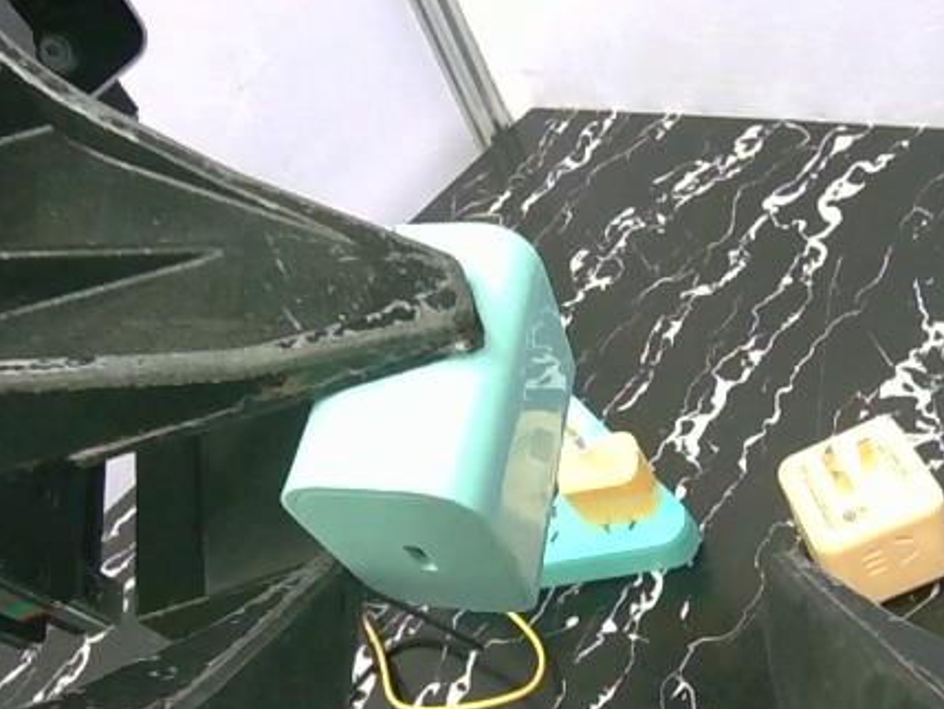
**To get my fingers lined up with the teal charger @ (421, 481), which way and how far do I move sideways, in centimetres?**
left: 1.5 centimeters

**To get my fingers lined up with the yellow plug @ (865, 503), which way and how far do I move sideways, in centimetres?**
right: 12.6 centimeters

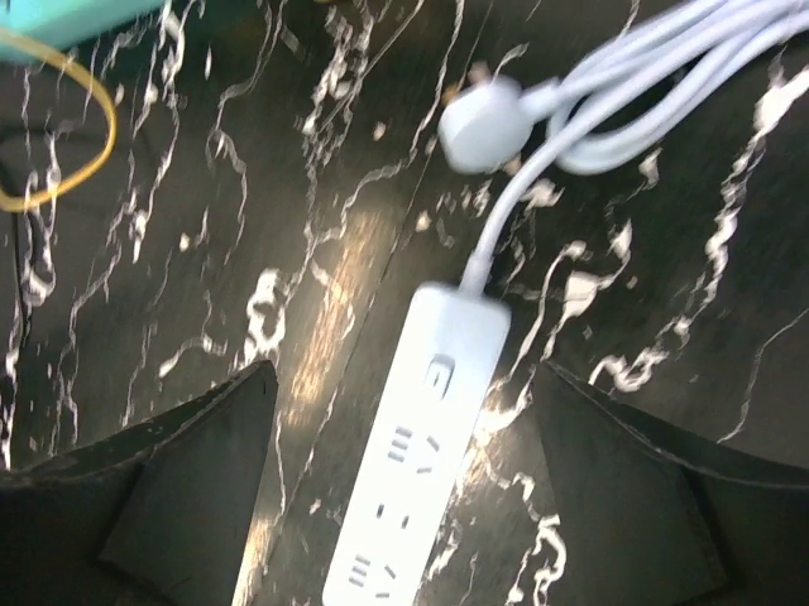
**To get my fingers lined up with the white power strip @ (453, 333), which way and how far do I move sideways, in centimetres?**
right: 2.1 centimeters

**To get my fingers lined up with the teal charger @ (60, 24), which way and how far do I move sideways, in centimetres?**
left: 17.7 centimeters

